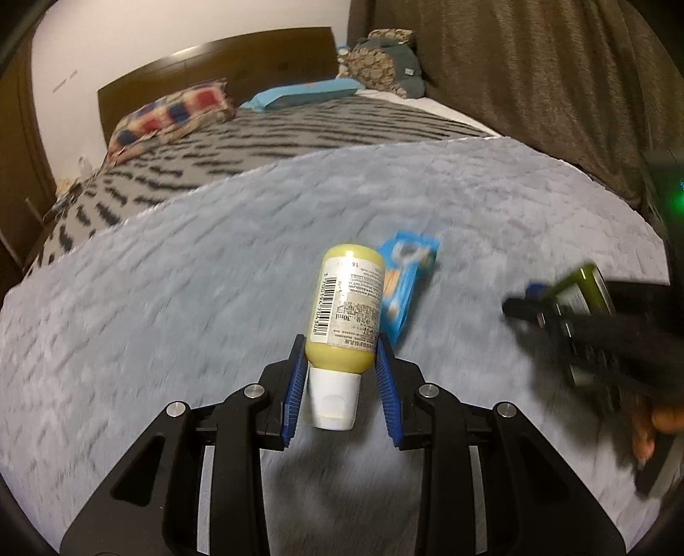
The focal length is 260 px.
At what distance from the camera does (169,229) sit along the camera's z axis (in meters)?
0.29

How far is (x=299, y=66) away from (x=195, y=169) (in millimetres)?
1176

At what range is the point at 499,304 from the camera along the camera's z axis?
0.589ft

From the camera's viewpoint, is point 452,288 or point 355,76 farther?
point 355,76

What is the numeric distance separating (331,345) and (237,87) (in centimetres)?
156.3

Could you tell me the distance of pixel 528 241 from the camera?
0.24 m

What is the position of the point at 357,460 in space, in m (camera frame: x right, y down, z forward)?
(0.008, 0.098, 0.116)

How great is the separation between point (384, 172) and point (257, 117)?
2.591 feet

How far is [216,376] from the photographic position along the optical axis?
0.15 m

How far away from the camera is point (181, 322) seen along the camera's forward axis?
188mm

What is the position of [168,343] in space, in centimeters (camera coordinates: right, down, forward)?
(-14.0, 5.4, 17.3)

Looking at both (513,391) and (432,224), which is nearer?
(513,391)

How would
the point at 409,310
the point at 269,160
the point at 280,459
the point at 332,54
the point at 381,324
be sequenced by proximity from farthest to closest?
1. the point at 332,54
2. the point at 269,160
3. the point at 409,310
4. the point at 381,324
5. the point at 280,459

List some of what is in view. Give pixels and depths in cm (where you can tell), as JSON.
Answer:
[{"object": "dark wooden headboard", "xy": [214, 69], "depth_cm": 97.2}, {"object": "grey fluffy blanket", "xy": [214, 300], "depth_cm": 20.3}, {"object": "yellow bottle", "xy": [349, 300], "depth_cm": 10.6}, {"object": "wall", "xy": [128, 43]}, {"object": "brown curtain", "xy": [535, 77]}]

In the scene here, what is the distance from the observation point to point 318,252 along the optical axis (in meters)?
0.24

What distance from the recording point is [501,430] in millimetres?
53

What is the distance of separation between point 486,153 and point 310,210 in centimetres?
42.2

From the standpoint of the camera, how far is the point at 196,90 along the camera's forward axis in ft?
2.70
